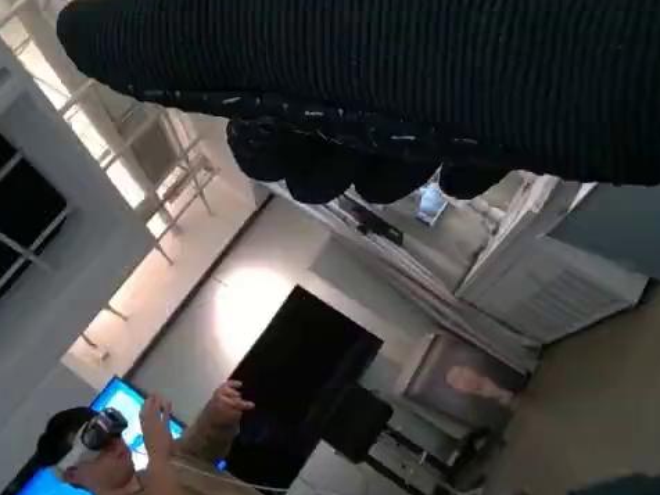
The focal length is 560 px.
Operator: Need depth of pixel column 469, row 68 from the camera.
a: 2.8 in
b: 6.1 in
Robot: a: 2.8 in
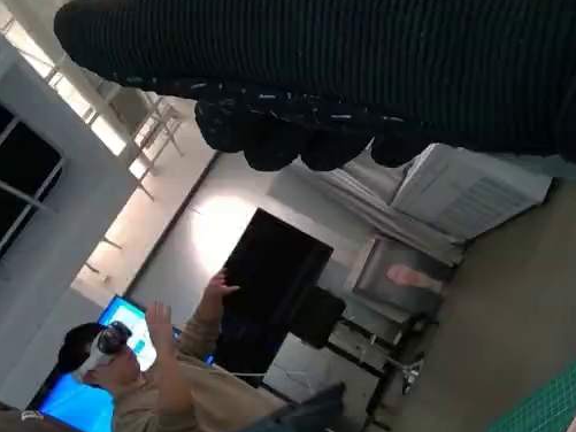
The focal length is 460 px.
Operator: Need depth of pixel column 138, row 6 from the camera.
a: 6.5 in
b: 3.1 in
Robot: b: 3.1 in
